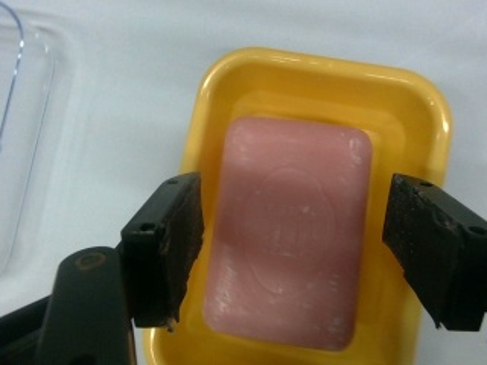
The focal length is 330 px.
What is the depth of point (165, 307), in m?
0.068
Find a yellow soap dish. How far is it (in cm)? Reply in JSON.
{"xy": [262, 82], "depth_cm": 13.2}
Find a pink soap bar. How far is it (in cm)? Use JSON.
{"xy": [294, 180], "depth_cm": 9.9}
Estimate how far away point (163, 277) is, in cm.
6.6
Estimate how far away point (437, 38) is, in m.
0.152
